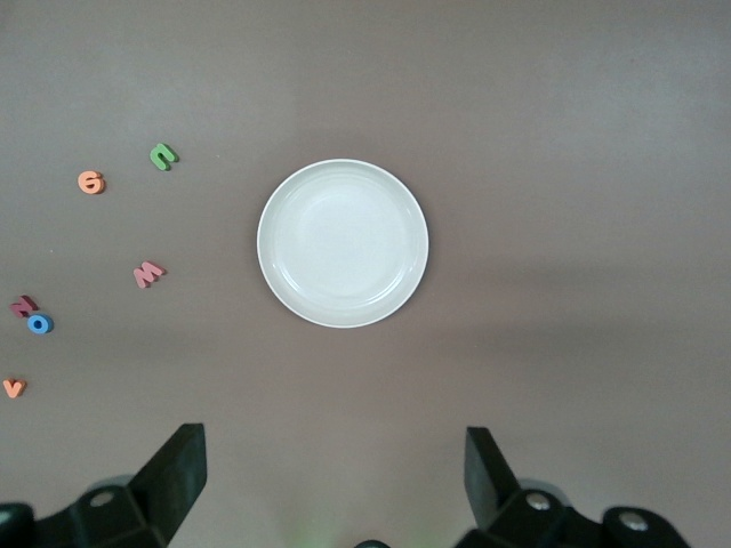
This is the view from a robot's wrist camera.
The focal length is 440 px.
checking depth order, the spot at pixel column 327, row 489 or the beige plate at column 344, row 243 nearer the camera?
beige plate at column 344, row 243

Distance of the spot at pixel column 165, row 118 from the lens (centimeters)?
50.1

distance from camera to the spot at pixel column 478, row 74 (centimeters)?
49.2

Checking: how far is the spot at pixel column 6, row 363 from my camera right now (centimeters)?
57.2

